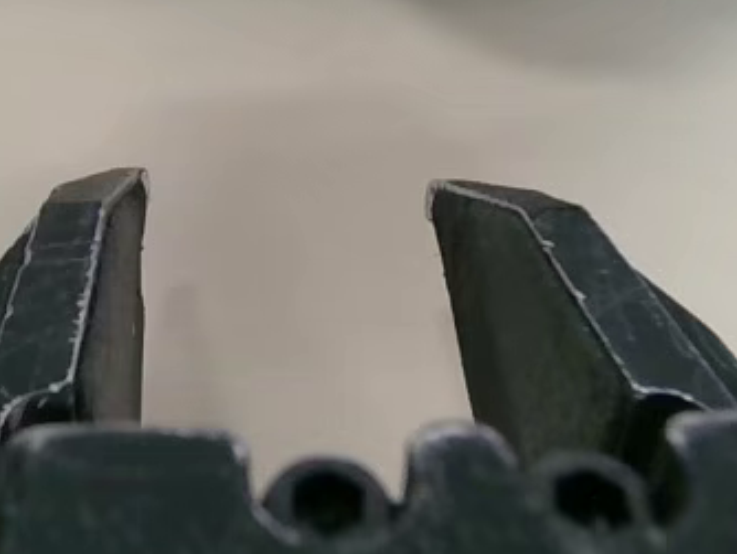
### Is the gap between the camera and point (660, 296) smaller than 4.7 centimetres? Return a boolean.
False

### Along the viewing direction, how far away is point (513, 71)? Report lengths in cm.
14.1

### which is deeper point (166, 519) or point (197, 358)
point (197, 358)

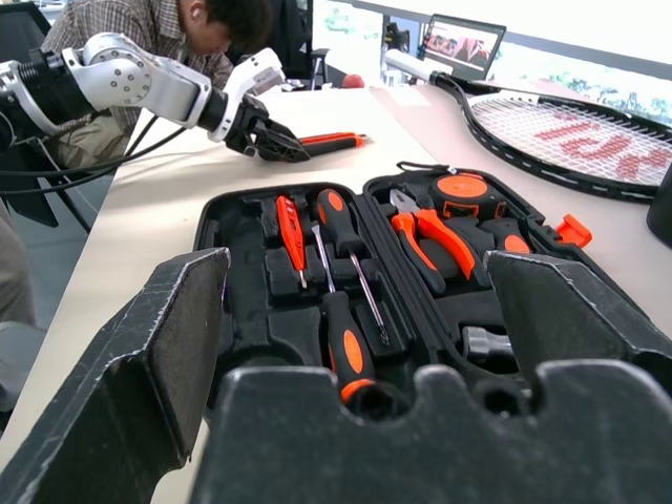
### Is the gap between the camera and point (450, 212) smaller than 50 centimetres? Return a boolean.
True

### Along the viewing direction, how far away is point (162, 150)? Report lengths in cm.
53.6

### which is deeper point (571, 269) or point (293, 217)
point (293, 217)

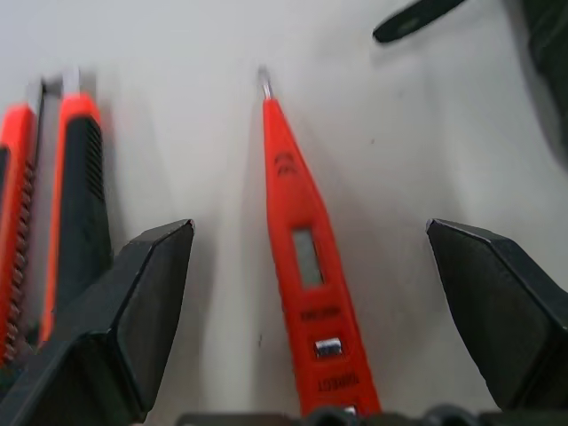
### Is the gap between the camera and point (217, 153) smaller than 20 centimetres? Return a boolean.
True

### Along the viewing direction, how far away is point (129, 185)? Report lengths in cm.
11.2

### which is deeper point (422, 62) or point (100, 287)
point (422, 62)

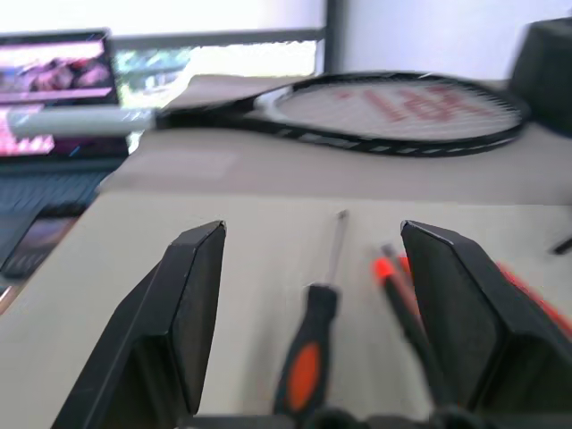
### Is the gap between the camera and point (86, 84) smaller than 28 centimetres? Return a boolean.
False

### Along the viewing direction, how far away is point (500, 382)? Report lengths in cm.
6.5

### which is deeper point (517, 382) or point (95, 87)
point (95, 87)

